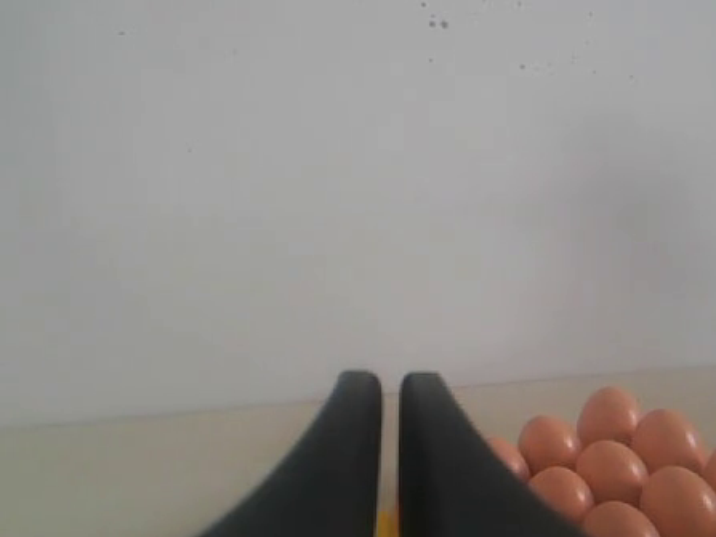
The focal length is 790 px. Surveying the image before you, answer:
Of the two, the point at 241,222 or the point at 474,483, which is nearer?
the point at 474,483

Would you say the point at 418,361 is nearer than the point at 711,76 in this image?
No

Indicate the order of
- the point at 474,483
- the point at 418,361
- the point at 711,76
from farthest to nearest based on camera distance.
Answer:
1. the point at 418,361
2. the point at 711,76
3. the point at 474,483

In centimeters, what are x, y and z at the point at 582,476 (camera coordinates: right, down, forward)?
(12.9, 12.0, 45.3)

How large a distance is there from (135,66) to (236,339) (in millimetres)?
241

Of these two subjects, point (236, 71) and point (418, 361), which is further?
point (418, 361)

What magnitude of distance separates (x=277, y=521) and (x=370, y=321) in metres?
0.625

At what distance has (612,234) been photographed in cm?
67.1

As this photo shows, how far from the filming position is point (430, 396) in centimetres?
10.3

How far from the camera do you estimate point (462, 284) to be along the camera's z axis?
686 mm

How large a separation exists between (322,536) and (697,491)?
389mm

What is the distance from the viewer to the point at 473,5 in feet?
2.011

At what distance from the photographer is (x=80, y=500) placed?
0.588m

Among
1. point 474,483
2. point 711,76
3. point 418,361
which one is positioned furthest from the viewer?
point 418,361

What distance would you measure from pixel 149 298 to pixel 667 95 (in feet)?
1.522

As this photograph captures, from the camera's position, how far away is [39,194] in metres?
0.654

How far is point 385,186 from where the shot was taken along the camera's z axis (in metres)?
0.658

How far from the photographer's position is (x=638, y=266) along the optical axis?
0.681 m

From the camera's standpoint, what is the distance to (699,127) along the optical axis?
2.104 feet

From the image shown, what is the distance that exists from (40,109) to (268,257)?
21.1cm

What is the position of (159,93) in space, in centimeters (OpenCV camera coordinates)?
(-15.7, -13.9, 63.2)

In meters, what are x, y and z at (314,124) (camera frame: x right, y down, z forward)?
(-0.035, -0.118, 0.642)

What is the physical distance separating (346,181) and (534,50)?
186 millimetres
